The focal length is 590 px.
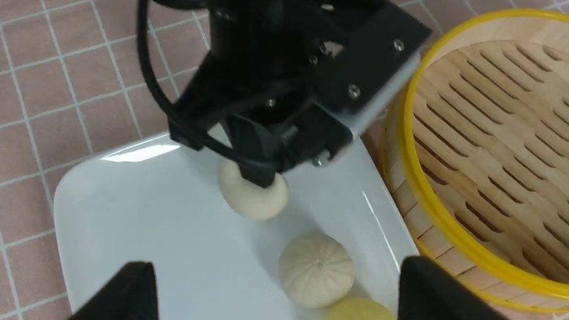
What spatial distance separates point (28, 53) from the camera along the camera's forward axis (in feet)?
1.615

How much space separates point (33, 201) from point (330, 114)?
0.865 feet

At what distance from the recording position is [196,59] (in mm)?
506

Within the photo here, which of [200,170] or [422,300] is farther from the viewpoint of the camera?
[200,170]

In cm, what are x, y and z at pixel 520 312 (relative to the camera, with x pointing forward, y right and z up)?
(44.8, 17.3, -11.2)

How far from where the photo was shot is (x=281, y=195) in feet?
1.354

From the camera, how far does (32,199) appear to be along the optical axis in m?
0.444

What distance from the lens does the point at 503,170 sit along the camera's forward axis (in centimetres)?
46.2

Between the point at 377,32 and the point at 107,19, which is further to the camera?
the point at 107,19

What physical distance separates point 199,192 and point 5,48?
212 mm

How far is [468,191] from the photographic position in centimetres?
45.0

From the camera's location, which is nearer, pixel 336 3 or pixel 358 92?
pixel 358 92

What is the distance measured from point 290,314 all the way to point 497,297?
0.147m

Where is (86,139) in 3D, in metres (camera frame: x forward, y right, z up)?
(0.467, -0.158, 0.016)

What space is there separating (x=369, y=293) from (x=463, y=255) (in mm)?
74

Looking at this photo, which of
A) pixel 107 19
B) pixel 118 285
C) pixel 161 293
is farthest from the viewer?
pixel 107 19

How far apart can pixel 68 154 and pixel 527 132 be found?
0.362 m

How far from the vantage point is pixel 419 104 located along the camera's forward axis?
0.477 metres

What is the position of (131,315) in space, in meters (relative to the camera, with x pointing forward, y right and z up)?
(0.096, -0.025, -0.025)

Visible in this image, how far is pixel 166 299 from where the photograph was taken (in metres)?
0.421

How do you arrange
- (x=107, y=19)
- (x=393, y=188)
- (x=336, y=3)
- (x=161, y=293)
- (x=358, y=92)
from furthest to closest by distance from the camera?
(x=107, y=19)
(x=393, y=188)
(x=161, y=293)
(x=336, y=3)
(x=358, y=92)

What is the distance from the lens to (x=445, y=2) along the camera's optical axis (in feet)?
1.826

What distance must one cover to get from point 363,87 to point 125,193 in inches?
9.04
